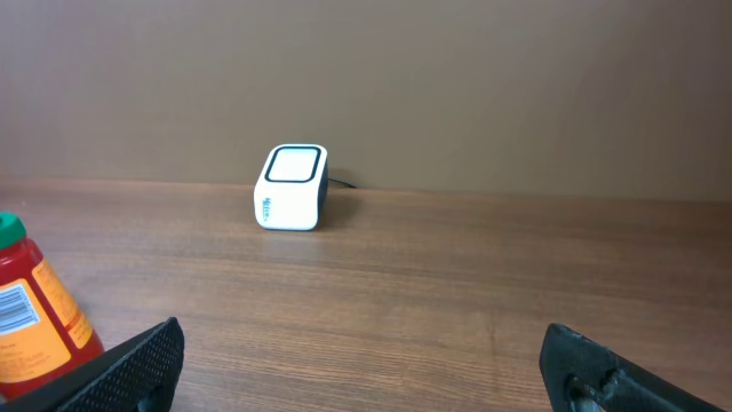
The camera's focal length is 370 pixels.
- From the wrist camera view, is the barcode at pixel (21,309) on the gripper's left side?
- Yes
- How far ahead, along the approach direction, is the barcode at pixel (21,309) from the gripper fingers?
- 11.3 centimetres
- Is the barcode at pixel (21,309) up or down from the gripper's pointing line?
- Down
